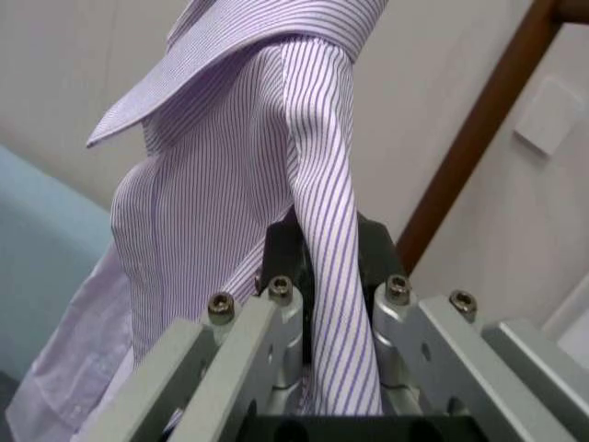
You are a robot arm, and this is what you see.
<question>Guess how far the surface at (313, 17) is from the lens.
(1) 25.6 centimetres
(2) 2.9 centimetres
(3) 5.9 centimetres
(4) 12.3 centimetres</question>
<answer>4</answer>
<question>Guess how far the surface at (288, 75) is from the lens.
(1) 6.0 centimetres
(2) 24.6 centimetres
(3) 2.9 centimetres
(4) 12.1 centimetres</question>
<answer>4</answer>
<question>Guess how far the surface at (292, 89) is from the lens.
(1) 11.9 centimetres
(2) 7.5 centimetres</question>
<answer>1</answer>
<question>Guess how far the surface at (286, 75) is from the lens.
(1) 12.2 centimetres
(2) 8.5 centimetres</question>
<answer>1</answer>
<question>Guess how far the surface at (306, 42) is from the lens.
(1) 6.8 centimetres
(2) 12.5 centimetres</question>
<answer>2</answer>
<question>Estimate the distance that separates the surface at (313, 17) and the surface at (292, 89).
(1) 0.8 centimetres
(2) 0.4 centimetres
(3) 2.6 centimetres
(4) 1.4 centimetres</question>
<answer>3</answer>
